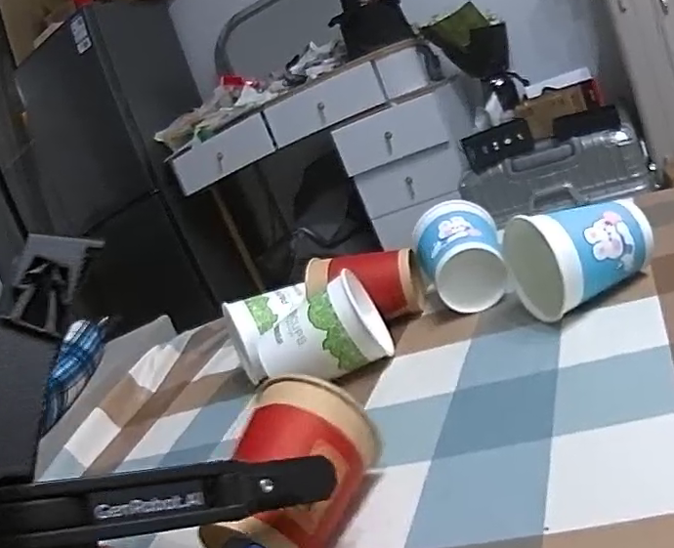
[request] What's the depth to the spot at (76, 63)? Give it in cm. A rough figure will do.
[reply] Its depth is about 203 centimeters.
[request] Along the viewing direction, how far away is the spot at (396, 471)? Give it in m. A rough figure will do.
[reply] 0.30 meters.
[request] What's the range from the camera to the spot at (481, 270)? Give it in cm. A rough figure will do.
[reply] 42 centimeters, roughly.
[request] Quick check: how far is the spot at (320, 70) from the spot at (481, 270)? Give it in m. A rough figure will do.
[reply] They're about 1.56 meters apart.
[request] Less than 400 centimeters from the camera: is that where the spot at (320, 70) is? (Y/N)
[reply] Y
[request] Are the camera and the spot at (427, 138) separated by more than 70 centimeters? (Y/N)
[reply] Y
